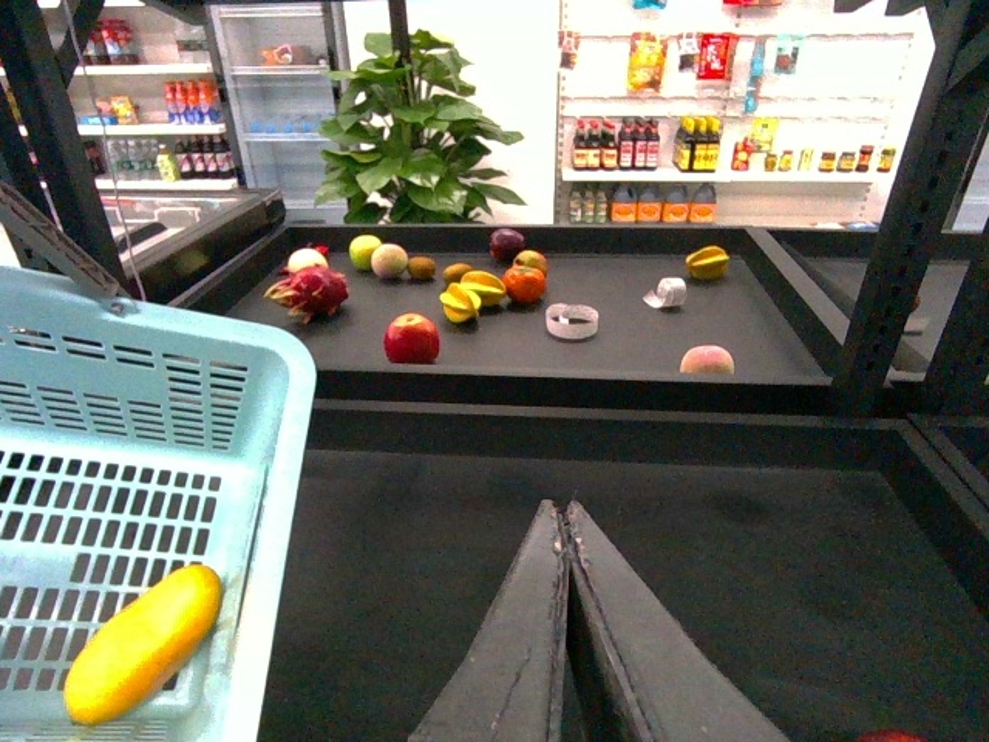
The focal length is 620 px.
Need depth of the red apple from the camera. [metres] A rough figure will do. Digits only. 1.02
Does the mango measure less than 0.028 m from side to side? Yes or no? No.
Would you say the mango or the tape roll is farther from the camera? tape roll
